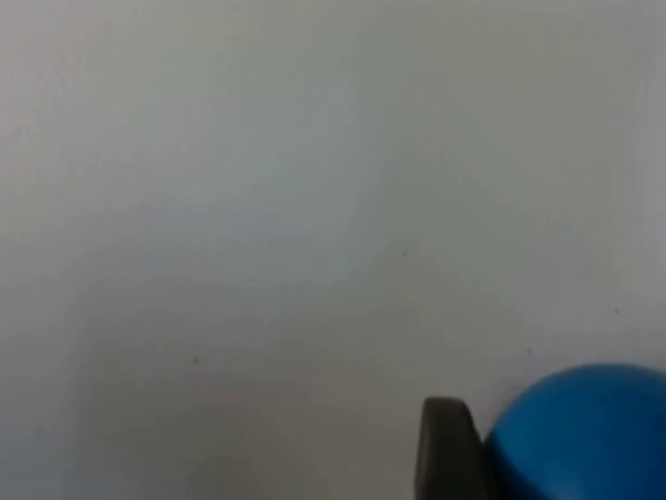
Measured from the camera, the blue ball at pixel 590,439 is 4 inches away.
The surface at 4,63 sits 6 inches from the camera.
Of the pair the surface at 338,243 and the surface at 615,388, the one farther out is the surface at 338,243.
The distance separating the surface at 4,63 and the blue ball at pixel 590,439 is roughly 5 inches.
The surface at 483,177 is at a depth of 5 inches.
